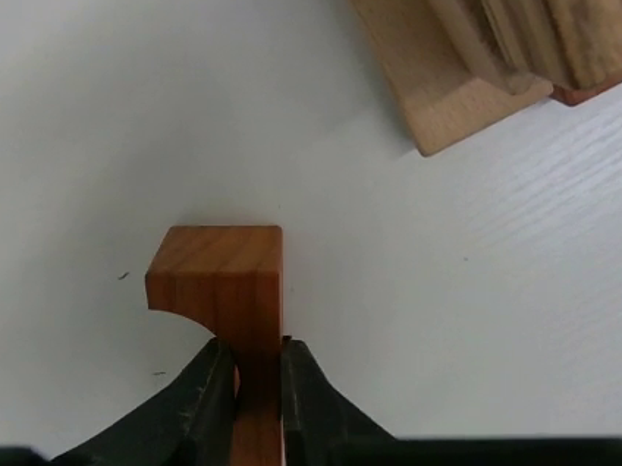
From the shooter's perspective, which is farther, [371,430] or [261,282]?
[261,282]

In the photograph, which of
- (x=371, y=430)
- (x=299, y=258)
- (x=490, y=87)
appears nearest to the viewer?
(x=371, y=430)

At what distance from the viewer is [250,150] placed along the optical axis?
0.145m

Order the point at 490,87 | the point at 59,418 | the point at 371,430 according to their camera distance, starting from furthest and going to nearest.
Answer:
the point at 59,418
the point at 490,87
the point at 371,430

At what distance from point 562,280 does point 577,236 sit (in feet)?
0.041

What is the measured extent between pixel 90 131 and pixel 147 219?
0.026 m

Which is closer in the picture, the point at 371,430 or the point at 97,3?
the point at 371,430

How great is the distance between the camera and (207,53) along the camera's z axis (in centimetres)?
13.7

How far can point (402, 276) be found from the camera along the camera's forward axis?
156 mm

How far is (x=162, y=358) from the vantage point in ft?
0.551

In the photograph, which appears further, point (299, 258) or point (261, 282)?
point (299, 258)

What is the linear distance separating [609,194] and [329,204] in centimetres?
6.9

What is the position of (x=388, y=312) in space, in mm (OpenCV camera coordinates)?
(21, 22, 160)

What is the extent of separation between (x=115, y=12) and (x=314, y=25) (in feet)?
0.151

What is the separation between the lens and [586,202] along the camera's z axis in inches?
5.82

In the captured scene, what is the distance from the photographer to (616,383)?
0.548ft

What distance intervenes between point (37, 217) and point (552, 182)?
0.439 feet

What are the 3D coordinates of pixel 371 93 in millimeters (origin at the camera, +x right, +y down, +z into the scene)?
(14, -33, 139)

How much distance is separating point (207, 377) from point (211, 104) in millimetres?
67

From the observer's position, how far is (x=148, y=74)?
0.454 feet

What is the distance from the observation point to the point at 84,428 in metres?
0.178

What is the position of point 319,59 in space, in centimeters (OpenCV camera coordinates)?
(0.2, -4.0, 13.7)

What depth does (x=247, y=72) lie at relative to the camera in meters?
0.138
